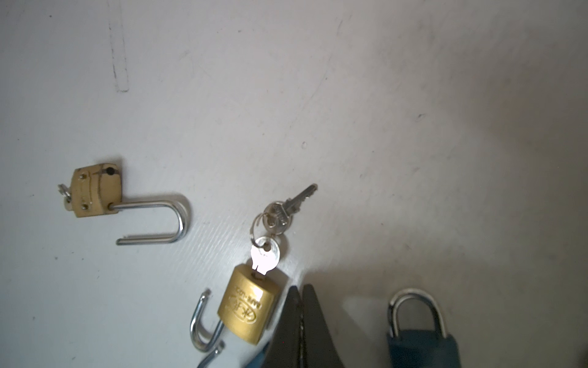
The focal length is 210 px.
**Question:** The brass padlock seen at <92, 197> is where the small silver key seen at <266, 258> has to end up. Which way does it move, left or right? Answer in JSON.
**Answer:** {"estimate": "left"}

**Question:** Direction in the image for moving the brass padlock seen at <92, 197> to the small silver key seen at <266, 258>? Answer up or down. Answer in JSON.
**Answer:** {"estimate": "down"}

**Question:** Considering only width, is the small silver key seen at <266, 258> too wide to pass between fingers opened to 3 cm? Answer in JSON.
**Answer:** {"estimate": false}

